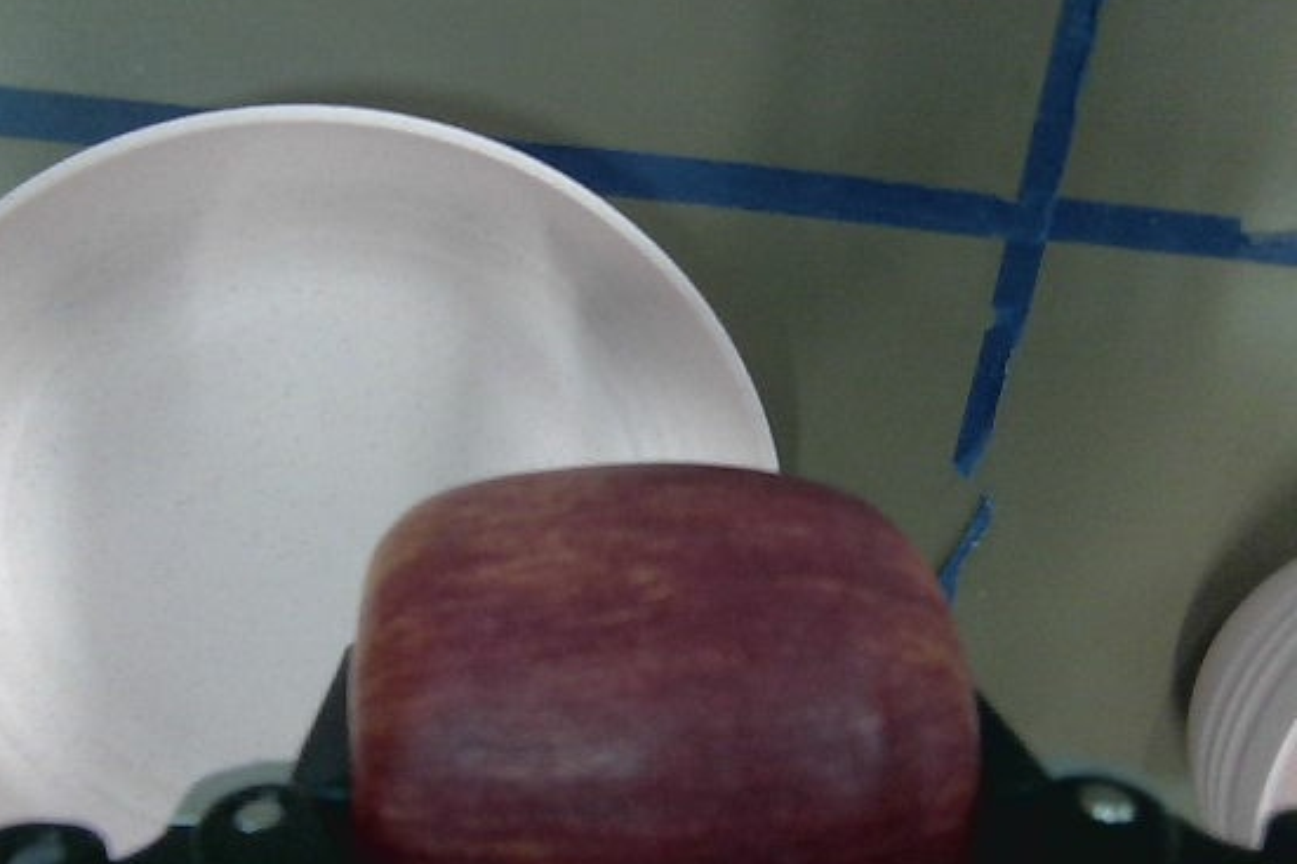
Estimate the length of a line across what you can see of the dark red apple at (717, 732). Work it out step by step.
Physical size ≈ 6.6 cm
Endpoints: (351, 732), (975, 732)
Size in pixels = 975 − 351 = 624 px
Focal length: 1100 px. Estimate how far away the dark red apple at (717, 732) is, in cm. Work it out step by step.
Depth = focal length × physical size ÷ size in pixels = 1100 × 6.6 ÷ 624 = 11.6 cm
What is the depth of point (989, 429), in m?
0.27
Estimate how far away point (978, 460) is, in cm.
27.2
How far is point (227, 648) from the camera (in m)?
0.26
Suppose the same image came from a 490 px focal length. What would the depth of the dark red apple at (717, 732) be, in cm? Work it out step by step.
Depth = focal length × physical size ÷ size in pixels = 490 × 6.6 ÷ 624 = 5.2 cm
